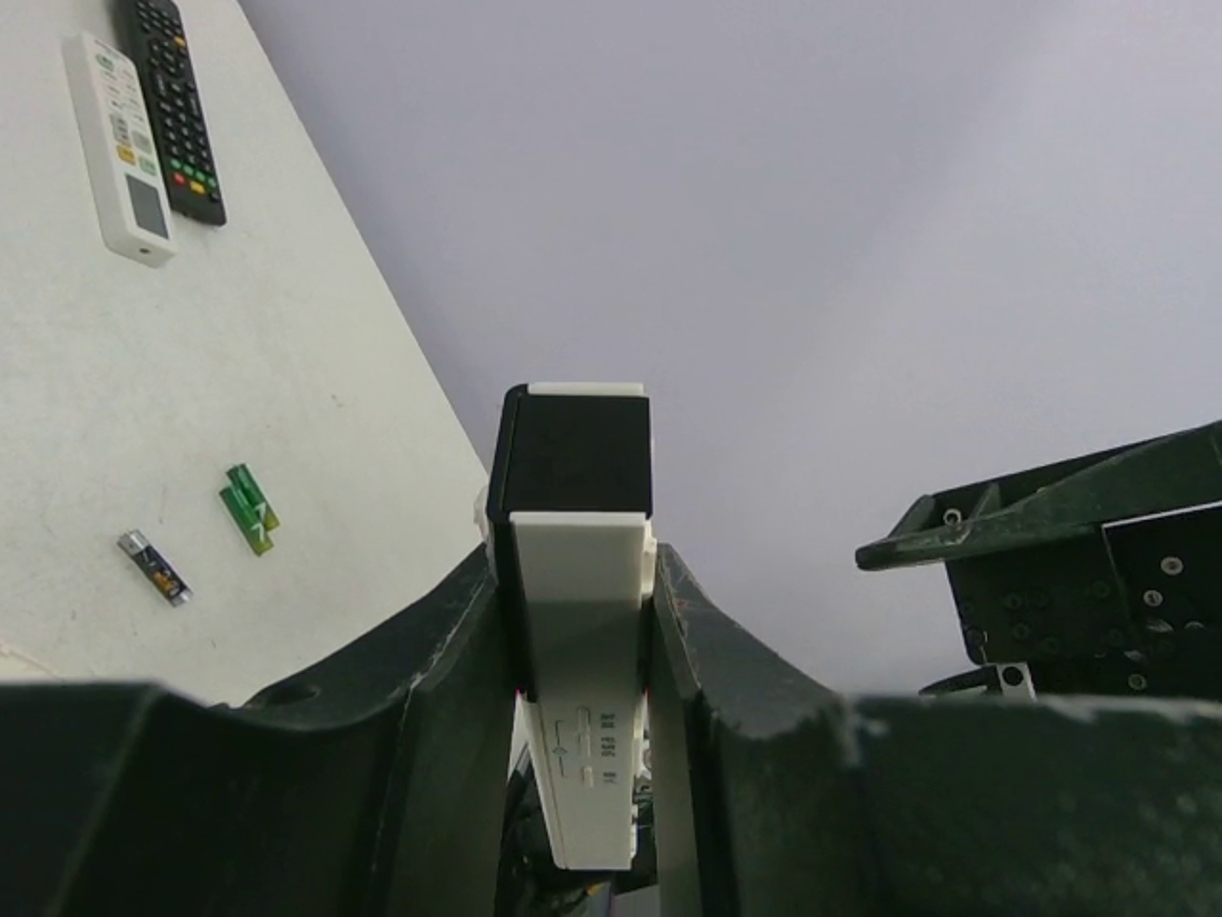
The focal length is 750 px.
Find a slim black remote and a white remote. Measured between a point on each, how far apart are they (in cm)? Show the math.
Slim black remote: pixel (188, 186), depth ≈ 49.0 cm
White remote: pixel (111, 119), depth ≈ 44.3 cm
Offset across the image ≈ 3.0 cm
Depth offset = 49.0 − 44.3 = 4.7 cm
Total distance = √(offset across the image² + depth offset²) = √(3.0² + 4.7²) = 5.6 cm
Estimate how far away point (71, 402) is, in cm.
36.5
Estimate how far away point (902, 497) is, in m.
0.745
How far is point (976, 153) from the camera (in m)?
0.659
